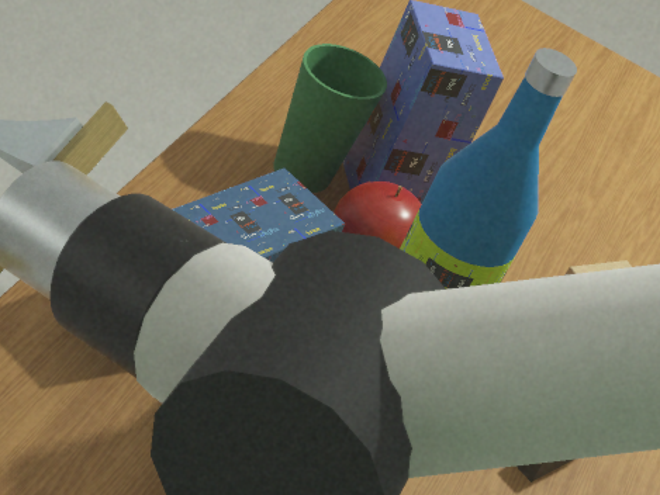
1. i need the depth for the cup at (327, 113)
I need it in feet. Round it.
About 4 ft
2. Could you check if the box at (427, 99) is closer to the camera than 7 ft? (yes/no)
Yes
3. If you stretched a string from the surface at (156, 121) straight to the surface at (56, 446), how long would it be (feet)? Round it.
About 6 ft
